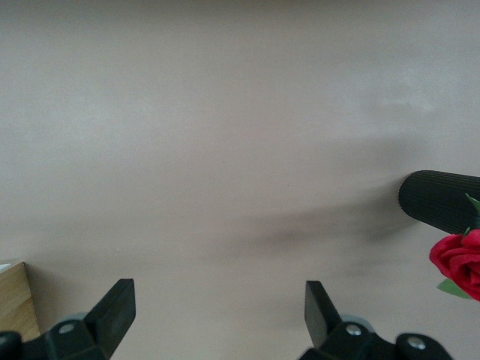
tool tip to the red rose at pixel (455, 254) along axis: 6.1 centimeters
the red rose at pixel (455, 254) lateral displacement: Right by 18.0 centimeters
